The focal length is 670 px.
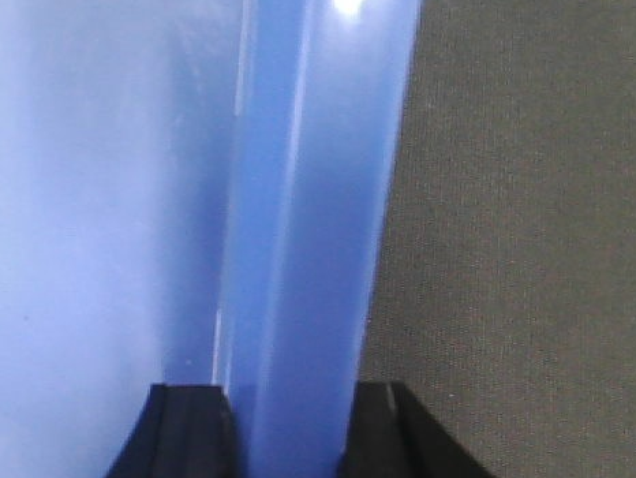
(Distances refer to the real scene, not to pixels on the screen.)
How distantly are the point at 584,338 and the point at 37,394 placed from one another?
11.31 inches

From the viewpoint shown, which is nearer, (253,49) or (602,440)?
(253,49)

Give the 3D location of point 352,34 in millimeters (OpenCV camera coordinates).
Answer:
(4, -26, 87)

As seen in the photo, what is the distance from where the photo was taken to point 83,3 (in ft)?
0.47

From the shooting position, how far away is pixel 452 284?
361 mm

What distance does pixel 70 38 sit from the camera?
14.2 centimetres

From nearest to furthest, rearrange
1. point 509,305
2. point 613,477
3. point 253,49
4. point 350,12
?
point 350,12 → point 253,49 → point 613,477 → point 509,305

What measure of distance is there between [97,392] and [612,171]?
311 mm

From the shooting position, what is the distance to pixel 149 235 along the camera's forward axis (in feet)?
0.50

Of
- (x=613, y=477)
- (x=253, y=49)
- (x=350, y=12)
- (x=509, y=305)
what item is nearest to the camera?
(x=350, y=12)

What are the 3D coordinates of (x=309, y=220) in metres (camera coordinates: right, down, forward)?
(-0.001, -0.003, 0.093)

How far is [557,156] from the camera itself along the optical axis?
0.38 meters

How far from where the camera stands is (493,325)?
1.181 ft

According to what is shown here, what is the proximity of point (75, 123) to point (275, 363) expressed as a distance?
8.2 cm

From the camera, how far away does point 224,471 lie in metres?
0.09

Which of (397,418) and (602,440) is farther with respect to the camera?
(602,440)

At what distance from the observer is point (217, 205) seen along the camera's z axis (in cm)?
15.3

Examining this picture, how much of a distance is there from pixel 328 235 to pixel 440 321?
274mm

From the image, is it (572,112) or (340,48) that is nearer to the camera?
(340,48)

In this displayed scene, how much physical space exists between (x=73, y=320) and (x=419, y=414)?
9.0cm

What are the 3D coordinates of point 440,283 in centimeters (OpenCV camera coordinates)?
(6.4, 2.3, 36.0)

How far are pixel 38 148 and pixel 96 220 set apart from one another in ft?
0.07

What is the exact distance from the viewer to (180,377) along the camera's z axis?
0.520ft
